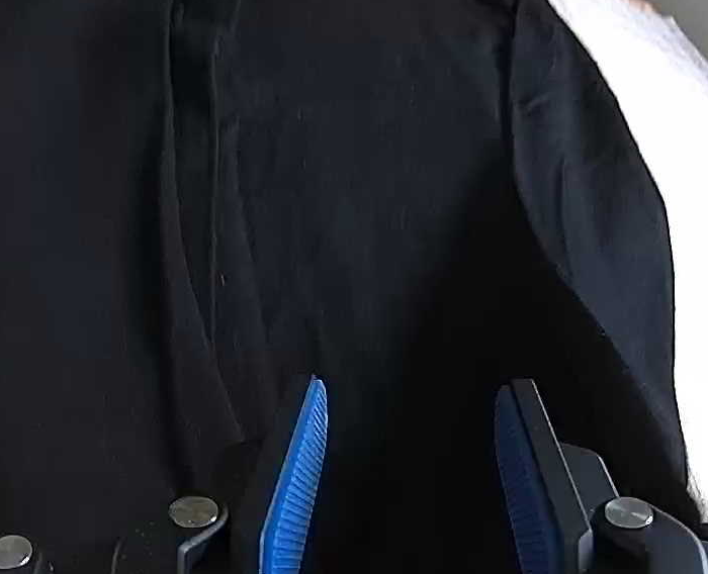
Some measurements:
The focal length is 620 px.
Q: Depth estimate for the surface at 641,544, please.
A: 7cm.
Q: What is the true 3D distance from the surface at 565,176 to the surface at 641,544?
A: 29cm.
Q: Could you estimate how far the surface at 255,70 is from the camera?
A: 27cm.
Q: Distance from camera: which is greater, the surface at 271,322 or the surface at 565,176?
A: The surface at 565,176.
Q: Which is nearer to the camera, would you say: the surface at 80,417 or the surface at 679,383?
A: The surface at 80,417.
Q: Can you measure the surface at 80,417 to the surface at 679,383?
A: 28cm.
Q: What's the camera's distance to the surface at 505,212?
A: 29cm.
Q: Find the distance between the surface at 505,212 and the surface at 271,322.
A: 13cm.
